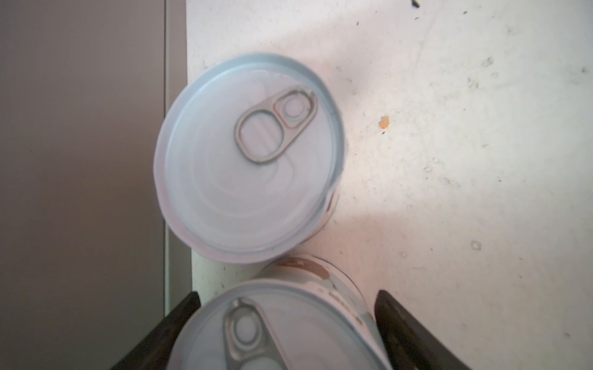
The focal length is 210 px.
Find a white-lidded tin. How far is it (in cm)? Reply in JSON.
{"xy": [250, 152], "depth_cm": 7.7}
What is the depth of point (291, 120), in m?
0.076
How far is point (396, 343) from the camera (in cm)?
7.9
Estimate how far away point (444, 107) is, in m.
0.120
